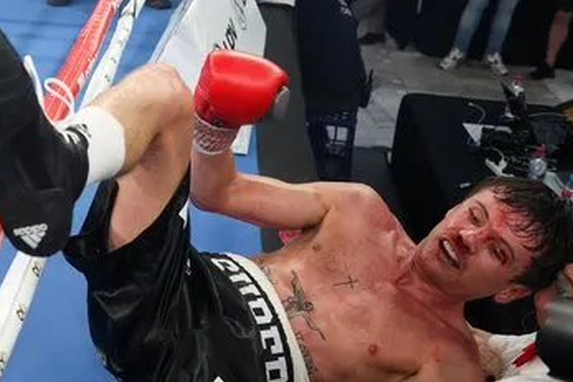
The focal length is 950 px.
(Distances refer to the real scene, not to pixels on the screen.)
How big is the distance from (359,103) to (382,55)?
93.2 inches

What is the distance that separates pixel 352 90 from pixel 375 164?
2.01ft

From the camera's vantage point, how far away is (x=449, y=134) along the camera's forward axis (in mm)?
3533

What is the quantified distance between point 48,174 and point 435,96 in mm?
3034

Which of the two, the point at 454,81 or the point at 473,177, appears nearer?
the point at 473,177

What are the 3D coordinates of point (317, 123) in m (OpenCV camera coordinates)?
(0.12, -0.27, 3.74)

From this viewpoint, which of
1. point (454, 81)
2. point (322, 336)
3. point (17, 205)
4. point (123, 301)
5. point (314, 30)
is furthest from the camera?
point (454, 81)

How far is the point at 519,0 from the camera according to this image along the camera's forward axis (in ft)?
19.2

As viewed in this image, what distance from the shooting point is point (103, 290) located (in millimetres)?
1441

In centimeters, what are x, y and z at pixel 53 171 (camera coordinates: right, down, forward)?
(-26, -2, 104)

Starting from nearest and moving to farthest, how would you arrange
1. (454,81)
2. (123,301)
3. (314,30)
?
(123,301)
(314,30)
(454,81)

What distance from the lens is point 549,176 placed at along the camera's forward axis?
297 centimetres

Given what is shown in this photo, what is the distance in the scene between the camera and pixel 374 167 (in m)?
4.21

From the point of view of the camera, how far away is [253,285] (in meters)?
1.73

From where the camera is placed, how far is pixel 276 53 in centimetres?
334

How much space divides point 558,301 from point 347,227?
2.05ft

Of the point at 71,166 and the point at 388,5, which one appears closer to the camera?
the point at 71,166

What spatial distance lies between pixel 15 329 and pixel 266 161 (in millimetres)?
1439

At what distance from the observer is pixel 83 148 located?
1.12 meters

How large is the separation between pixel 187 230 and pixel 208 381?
242 mm

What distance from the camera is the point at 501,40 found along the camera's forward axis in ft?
19.4

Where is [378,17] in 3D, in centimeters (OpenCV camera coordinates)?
(61, -114, 622)

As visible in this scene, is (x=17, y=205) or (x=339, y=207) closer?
(x=17, y=205)
